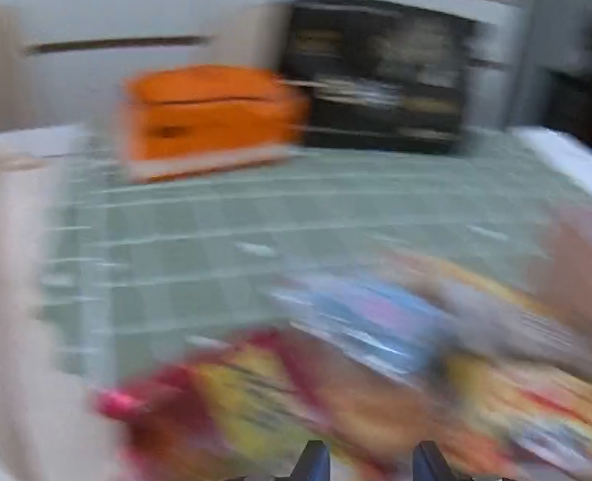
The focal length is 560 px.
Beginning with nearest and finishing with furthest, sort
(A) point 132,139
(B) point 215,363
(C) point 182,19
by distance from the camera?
1. (B) point 215,363
2. (A) point 132,139
3. (C) point 182,19

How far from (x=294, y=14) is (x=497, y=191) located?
0.265 meters

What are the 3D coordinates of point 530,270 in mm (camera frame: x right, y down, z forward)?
(174, 19, 392)

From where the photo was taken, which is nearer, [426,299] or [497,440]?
[497,440]

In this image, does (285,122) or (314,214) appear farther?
(285,122)

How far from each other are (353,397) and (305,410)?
0.079 feet

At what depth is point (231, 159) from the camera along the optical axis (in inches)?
19.45

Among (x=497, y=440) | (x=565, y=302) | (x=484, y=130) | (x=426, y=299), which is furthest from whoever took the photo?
(x=484, y=130)

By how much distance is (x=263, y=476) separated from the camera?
7.65 inches

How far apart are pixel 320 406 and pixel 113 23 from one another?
114.8 centimetres

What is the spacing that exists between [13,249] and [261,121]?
240 millimetres

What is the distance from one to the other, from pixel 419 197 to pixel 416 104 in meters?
0.150

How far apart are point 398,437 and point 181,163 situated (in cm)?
32.2

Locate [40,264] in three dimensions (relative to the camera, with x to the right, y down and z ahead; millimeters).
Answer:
(-166, 11, 337)

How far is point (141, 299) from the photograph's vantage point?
31.6cm

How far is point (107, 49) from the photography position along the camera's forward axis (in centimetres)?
116.2

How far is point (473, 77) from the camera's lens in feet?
1.934

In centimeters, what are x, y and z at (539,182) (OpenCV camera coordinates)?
(26.1, -6.9, 56.9)

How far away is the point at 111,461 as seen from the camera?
0.204 metres

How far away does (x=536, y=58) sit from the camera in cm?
280.0

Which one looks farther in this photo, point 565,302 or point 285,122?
point 285,122

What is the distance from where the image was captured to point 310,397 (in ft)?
0.746

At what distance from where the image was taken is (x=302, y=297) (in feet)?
0.872
